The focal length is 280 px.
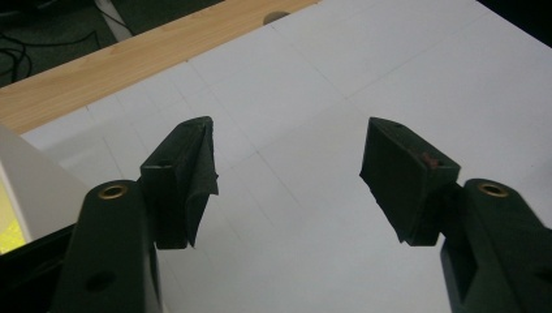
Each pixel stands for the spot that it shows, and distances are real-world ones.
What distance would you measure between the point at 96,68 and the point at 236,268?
30.4 cm

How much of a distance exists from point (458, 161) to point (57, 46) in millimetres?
1565

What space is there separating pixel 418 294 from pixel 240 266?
148mm

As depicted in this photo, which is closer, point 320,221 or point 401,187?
point 401,187

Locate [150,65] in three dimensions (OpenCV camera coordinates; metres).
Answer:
(-0.160, -0.116, 0.358)

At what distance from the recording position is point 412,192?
8.2 cm

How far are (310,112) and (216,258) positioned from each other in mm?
176

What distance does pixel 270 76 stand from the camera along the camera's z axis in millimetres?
332

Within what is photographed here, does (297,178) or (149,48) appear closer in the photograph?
(297,178)

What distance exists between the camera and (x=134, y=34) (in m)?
1.27

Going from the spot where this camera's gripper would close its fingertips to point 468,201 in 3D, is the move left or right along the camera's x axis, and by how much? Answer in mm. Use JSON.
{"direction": "right", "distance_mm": 43}

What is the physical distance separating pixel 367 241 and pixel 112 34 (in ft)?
4.79

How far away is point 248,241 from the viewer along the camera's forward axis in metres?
0.24

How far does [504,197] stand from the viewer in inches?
2.74

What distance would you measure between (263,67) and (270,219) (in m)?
0.18

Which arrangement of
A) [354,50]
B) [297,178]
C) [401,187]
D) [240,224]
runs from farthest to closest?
[354,50] > [297,178] > [240,224] > [401,187]

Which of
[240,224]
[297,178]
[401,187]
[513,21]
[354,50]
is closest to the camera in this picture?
[401,187]

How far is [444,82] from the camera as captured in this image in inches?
13.27

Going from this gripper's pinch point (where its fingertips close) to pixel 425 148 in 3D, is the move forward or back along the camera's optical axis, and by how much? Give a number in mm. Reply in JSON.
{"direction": "back", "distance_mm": 22}

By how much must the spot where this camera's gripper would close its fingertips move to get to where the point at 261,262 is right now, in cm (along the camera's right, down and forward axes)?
(-1.8, 9.4, 13.0)

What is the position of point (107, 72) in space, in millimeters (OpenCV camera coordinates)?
(-211, -105, 350)

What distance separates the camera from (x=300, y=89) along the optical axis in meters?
0.33

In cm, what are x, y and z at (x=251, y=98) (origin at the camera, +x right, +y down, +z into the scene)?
(-2.7, -6.5, 31.6)

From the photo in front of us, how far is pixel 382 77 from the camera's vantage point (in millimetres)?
337

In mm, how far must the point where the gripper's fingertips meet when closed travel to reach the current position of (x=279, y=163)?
173

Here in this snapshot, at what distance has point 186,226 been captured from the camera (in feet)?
0.26

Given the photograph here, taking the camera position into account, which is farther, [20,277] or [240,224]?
[240,224]
